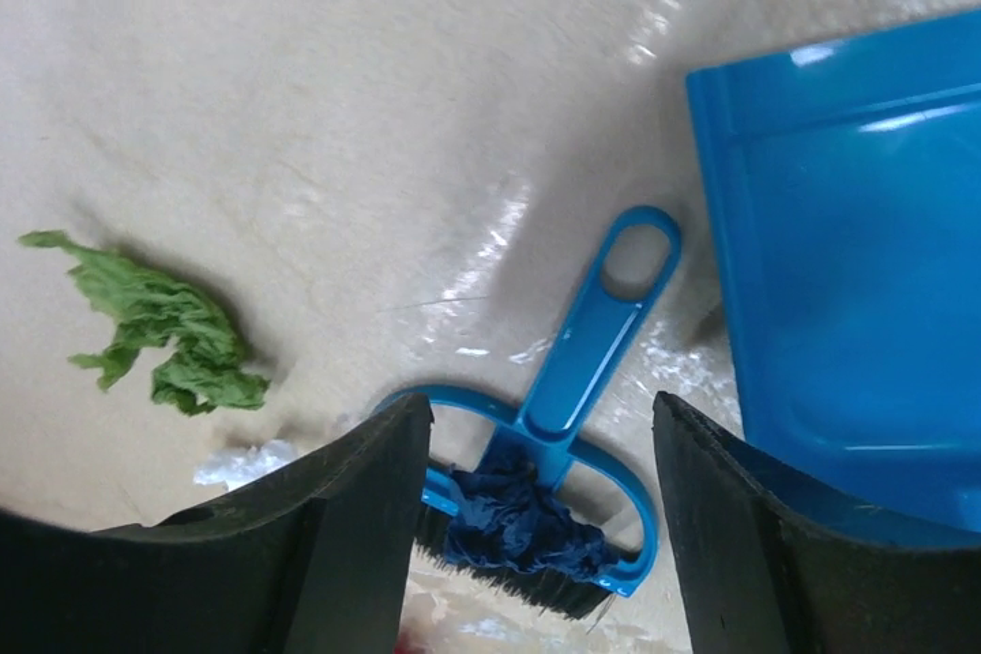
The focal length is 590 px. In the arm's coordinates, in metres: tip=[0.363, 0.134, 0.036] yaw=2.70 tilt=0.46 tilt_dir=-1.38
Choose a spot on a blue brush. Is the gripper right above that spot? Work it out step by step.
Blue brush: at (536, 432)
Going straight down, the gripper lands at: (563, 389)
Gap right in the image ~ -0.008 m
Gap up in the image ~ -0.016 m
Image right, in the arm's axes = (cos(yaw), sin(yaw)) = (cos(2.70), sin(2.70)) = (-0.904, 0.427)
Image up, in the arm's axes = (-sin(yaw), cos(yaw)) = (-0.427, -0.904)
Move = gap right * image right + gap up * image up = -0.008 * (-0.904, 0.427) + (-0.016) * (-0.427, -0.904) = (0.014, 0.011) m
Goal = tip + move = (0.363, 0.134) + (0.014, 0.011) = (0.377, 0.145) m
Length of the move = sqrt(0.014**2 + 0.011**2) = 0.018 m
Lined up (within 0.02 m)? 0.018 < 0.02, so yes
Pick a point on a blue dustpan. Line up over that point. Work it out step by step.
Blue dustpan: at (905, 146)
Going straight down, the gripper lands at: (563, 389)
Gap right in the image ~ 0.070 m
Gap up in the image ~ 0.071 m
Image right, in the arm's axes = (cos(yaw), sin(yaw)) = (cos(2.70), sin(2.70)) = (-0.904, 0.427)
Image up, in the arm's axes = (-sin(yaw), cos(yaw)) = (-0.427, -0.904)
Move = gap right * image right + gap up * image up = 0.070 * (-0.904, 0.427) + 0.071 * (-0.427, -0.904) = (-0.094, -0.034) m
Goal = tip + move = (0.363, 0.134) + (-0.094, -0.034) = (0.269, 0.100) m
Length of the move = sqrt((-0.094)**2 + (-0.034)**2) = 0.100 m
Lined up to begin with (within 0.02 m)? 0.100 >= 0.02, so no
